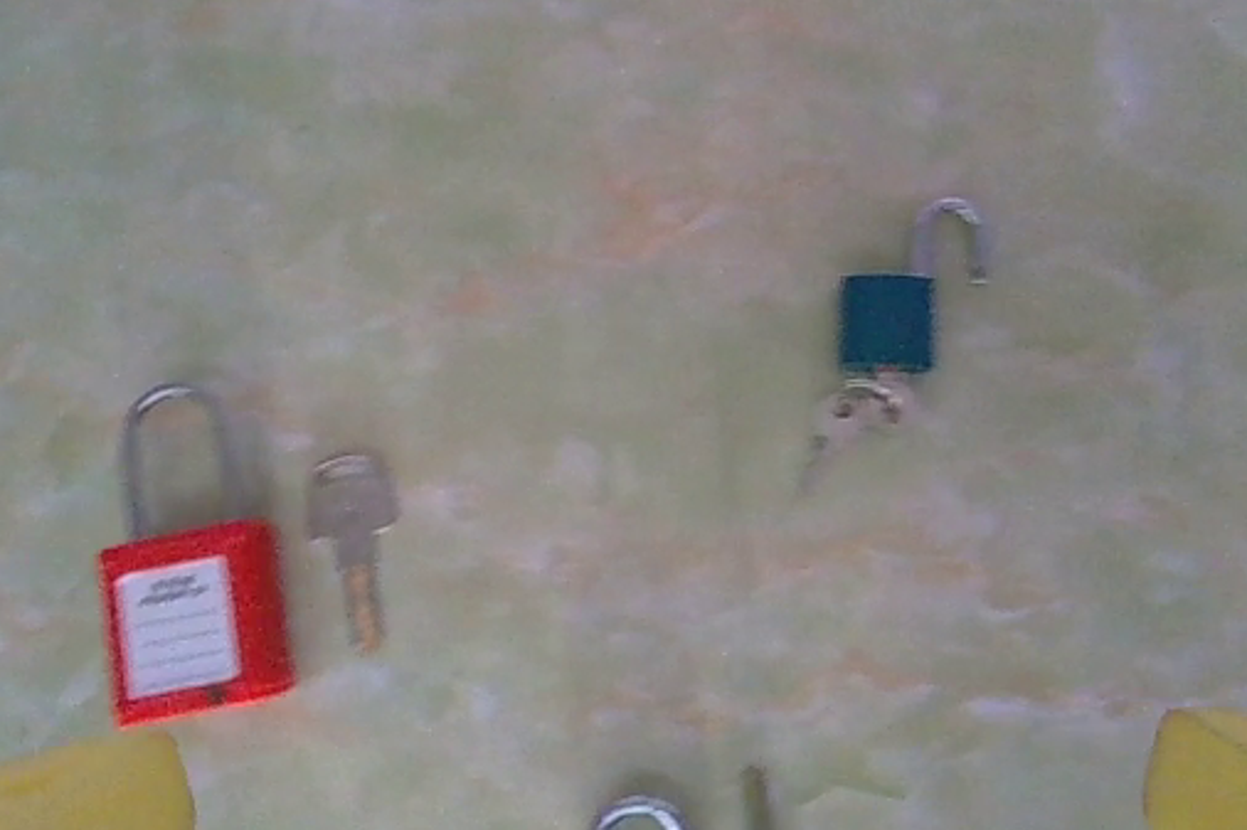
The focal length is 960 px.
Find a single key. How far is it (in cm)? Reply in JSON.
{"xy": [351, 543], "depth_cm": 25.9}
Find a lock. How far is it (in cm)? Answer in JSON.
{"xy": [200, 616], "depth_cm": 23.7}
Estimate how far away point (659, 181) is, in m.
0.272
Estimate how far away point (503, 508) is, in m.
0.258
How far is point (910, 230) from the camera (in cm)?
26.6
